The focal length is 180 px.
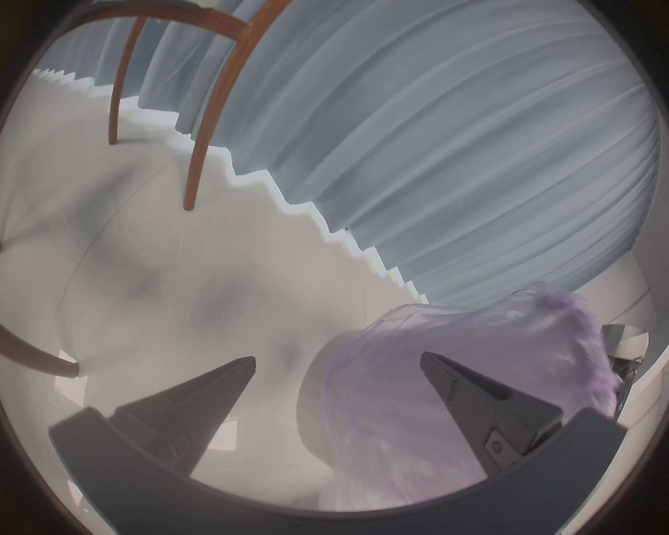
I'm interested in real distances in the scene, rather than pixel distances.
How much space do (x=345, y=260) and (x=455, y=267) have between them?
658 mm

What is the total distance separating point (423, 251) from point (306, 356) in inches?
25.62

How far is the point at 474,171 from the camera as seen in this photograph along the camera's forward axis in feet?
1.485

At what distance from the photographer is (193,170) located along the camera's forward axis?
276 mm

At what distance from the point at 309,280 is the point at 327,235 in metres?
0.235

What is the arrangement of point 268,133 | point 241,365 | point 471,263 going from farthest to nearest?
point 471,263
point 268,133
point 241,365

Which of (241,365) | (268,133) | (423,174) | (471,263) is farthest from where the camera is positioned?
(471,263)

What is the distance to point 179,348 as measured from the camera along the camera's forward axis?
0.247 m

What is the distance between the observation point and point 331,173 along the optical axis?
541 millimetres

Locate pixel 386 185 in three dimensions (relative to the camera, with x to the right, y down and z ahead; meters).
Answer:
(0.164, -0.259, 0.527)

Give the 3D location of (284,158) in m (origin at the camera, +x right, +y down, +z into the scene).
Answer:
(-0.166, -0.363, 0.531)

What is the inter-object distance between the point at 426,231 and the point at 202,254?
79.3 centimetres

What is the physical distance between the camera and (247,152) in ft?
1.384

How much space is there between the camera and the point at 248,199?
0.504 meters

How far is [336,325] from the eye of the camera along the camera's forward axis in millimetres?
572

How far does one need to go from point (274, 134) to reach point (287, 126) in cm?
4.7

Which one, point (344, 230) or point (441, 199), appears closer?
point (441, 199)

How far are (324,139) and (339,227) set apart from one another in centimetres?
31.7

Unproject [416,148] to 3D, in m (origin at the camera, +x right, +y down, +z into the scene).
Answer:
(0.240, -0.348, 0.441)

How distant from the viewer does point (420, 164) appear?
45.3 centimetres

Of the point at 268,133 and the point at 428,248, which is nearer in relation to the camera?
the point at 268,133

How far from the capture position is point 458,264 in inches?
34.83

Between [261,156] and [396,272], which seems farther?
[396,272]
